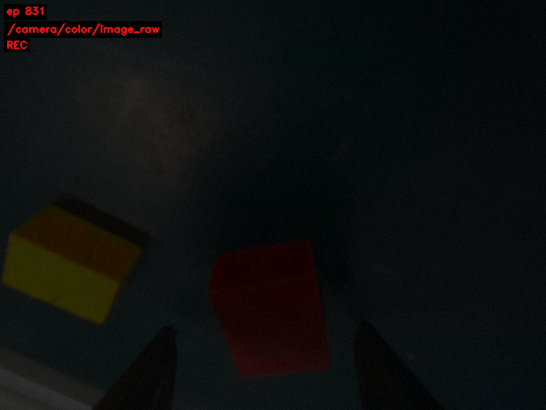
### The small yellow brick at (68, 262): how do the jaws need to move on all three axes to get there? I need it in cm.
5.3 cm to the left; 3.4 cm up; 0.0 cm forward.

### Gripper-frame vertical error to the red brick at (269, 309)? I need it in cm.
1.9 cm up.

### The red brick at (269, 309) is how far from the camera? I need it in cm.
8.3 cm.

